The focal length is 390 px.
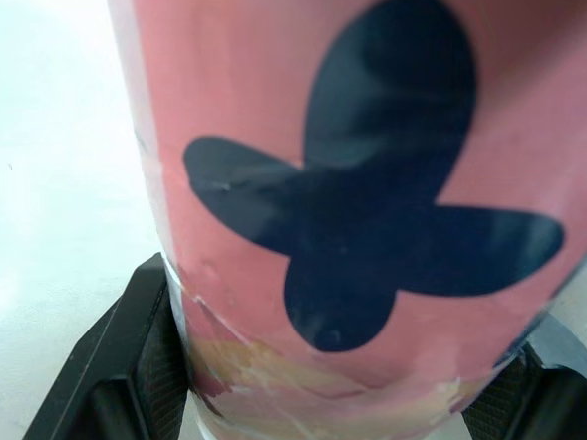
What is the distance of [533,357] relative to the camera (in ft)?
0.204

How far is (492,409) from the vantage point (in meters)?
0.069

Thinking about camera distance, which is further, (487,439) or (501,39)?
(487,439)

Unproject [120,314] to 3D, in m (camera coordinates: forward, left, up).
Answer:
(0.065, 0.029, -0.016)

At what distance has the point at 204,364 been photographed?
65 millimetres

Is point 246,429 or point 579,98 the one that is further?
point 246,429

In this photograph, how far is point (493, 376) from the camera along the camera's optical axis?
2.65 inches

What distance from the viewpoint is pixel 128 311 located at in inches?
2.56

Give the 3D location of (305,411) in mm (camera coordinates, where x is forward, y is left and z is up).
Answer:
(61, -2, -30)

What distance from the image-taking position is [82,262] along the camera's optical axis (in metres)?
0.117

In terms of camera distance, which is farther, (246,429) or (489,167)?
(246,429)

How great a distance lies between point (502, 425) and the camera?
0.221 ft

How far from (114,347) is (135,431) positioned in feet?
0.045

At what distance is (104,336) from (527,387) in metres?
0.068

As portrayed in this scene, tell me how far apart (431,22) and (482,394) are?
2.54 inches

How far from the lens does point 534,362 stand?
0.203ft

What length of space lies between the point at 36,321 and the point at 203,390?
68mm

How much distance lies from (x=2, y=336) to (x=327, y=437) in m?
0.095

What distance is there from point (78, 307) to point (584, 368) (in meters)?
0.118

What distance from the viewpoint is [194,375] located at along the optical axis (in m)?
0.071

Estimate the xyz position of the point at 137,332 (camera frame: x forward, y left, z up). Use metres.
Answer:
(0.062, 0.025, -0.018)
